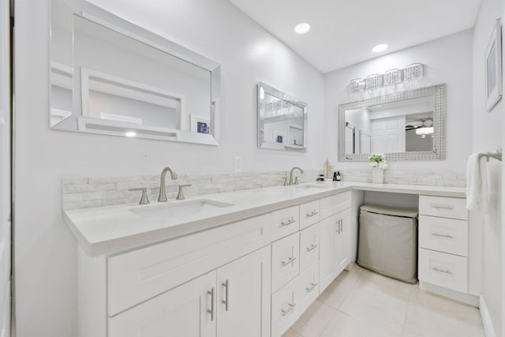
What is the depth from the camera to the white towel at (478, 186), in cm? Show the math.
Opposite edges: (477, 153), (477, 210)
Actual size across the view ≈ 35.5 cm
Apparent size = 210 − 153 = 57 px
Focal length ≈ 210 px
Distance from the camera = focal length × actual size ÷ apparent size = 210 × 35.5 ÷ 57 = 130.8 cm
